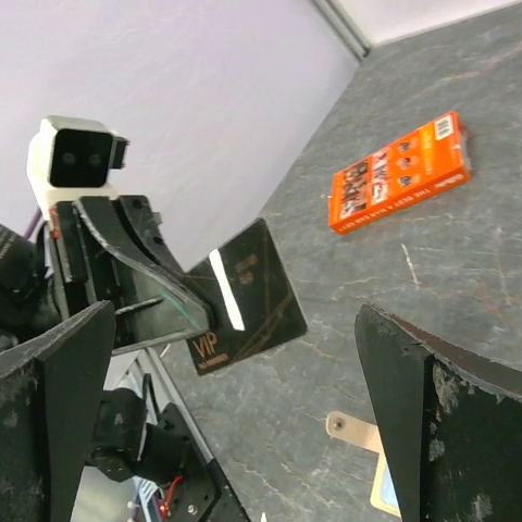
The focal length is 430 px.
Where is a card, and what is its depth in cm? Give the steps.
Pixel: (243, 282)
Edges: (213, 250), (254, 354)
Size in pixels = √((254 − 213)² + (354 − 250)²) = 112 px
Physical size ≈ 5.4 cm
Depth = focal length × physical size / size in pixels = 430 × 5.4 / 112 = 20.7 cm
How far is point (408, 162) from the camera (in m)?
0.506
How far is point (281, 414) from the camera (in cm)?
47.4
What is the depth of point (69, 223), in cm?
26.3
